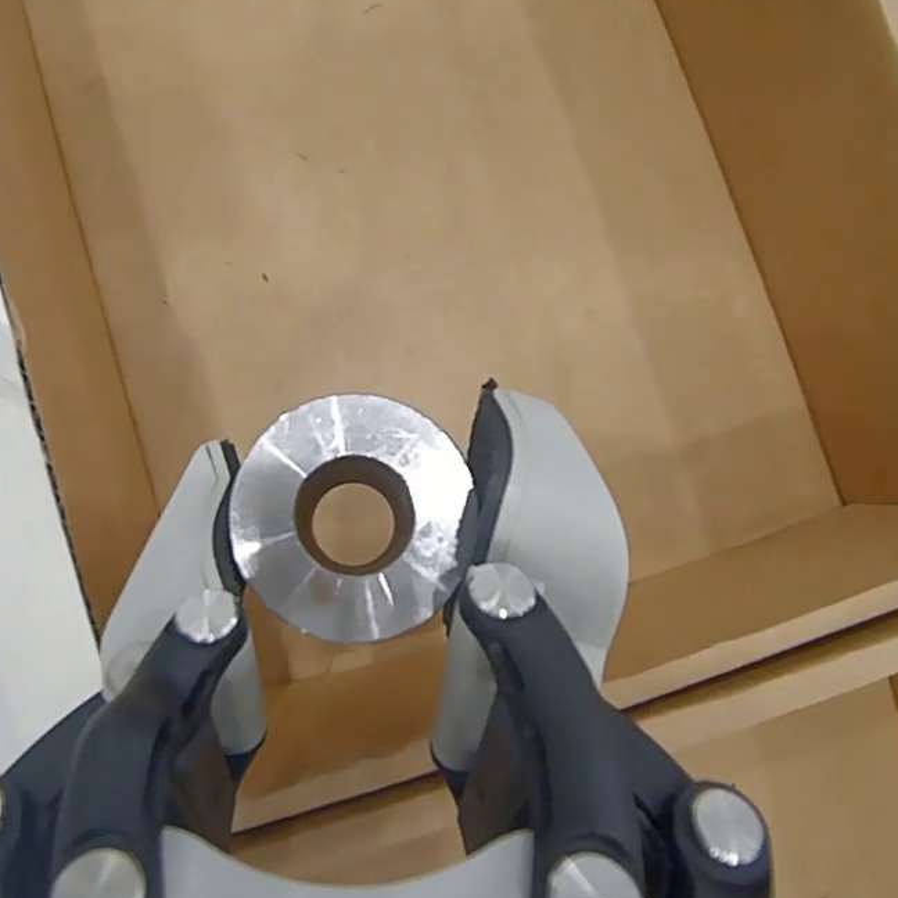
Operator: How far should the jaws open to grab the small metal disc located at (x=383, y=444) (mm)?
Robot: 37 mm
